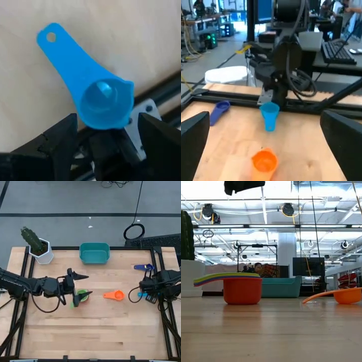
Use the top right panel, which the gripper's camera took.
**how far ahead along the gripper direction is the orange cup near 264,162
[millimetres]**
218

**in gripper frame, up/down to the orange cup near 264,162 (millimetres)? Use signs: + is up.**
-241

